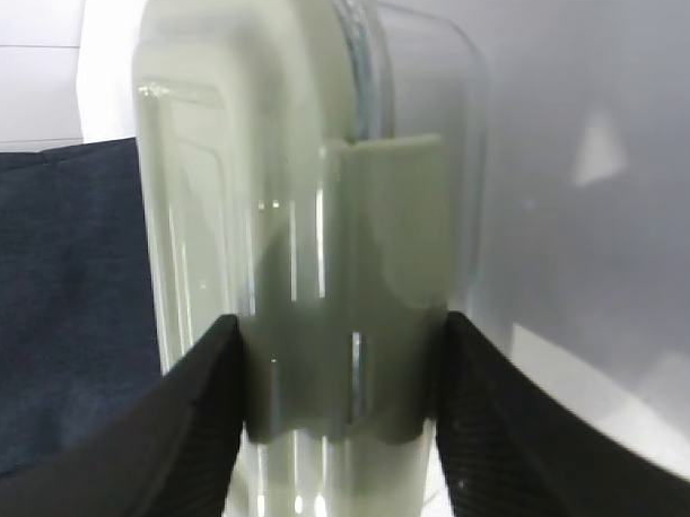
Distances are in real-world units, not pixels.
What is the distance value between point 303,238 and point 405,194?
1.9 centimetres

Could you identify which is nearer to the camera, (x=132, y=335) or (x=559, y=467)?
(x=559, y=467)

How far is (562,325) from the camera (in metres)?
0.13

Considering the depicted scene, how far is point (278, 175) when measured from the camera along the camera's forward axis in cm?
9.2

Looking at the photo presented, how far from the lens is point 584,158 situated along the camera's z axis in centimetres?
11.6

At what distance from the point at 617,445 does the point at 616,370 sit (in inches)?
2.01

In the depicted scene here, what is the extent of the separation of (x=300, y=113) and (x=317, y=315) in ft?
0.11

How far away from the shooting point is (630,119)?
0.11 m

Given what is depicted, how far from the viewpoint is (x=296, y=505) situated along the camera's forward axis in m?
0.12

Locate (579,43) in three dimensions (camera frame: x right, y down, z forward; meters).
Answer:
(0.048, -0.044, 0.112)

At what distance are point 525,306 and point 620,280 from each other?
28 millimetres

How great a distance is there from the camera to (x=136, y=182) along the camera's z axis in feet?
1.37

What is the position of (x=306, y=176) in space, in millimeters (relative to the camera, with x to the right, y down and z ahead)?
(-6, -13, 89)

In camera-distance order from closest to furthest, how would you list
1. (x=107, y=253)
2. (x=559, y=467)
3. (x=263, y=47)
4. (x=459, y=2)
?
(x=559, y=467) → (x=263, y=47) → (x=459, y=2) → (x=107, y=253)

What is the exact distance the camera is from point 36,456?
1.201ft

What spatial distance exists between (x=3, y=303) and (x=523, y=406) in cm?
35.6

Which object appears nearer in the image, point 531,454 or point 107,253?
point 531,454

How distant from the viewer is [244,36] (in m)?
0.10

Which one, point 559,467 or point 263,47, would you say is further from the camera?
point 263,47

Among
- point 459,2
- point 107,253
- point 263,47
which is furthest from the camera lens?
point 107,253

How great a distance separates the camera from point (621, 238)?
11.2 cm

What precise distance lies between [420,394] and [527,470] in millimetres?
43

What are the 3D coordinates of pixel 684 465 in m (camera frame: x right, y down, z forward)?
(0.066, 0.040, 0.110)
